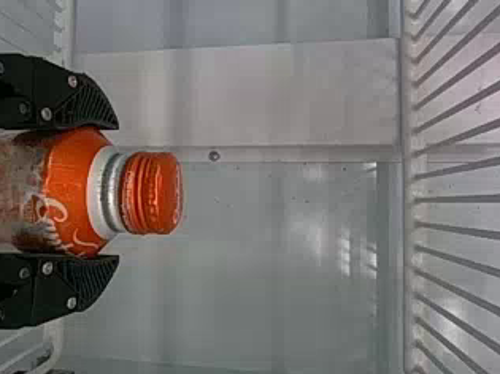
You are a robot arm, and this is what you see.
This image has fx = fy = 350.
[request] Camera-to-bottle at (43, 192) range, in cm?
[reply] 13.5cm.
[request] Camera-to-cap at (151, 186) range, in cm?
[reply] 14.7cm.
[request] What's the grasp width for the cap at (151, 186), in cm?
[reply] 2.7cm.
